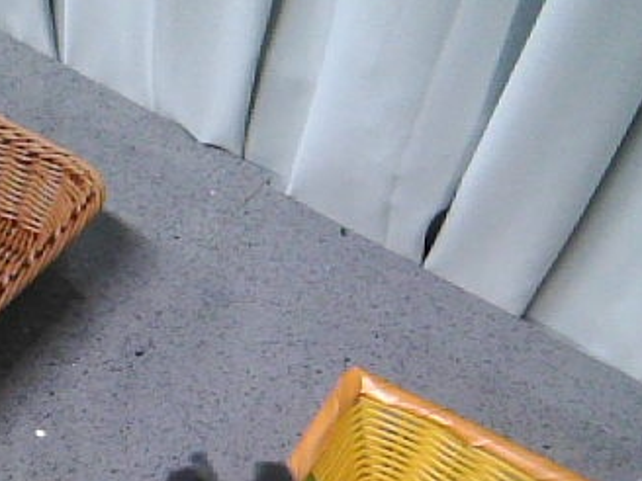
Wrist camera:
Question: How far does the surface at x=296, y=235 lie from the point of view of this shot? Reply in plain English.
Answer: Maybe 696 millimetres.

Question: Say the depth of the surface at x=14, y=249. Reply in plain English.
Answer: Its depth is about 615 millimetres.

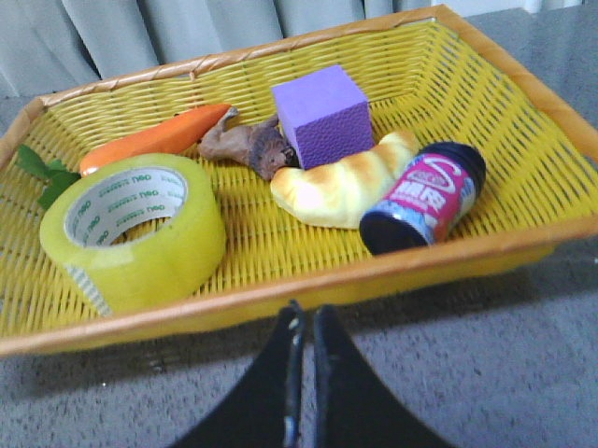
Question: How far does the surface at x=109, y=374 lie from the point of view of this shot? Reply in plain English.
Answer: Maybe 278 millimetres.

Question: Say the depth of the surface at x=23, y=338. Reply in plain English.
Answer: Its depth is about 220 millimetres.

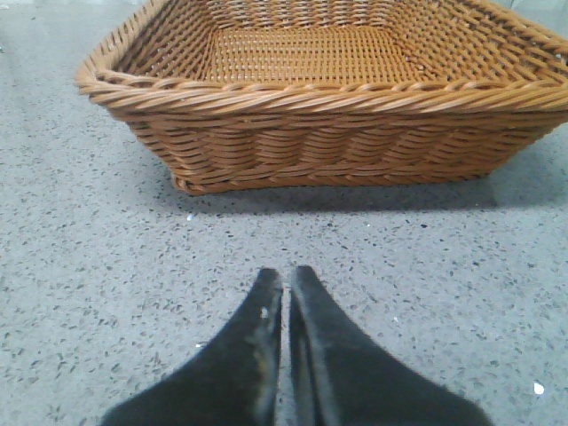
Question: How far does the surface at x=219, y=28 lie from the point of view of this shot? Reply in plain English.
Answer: Maybe 445 millimetres.

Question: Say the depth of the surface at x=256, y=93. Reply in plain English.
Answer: Its depth is about 170 millimetres.

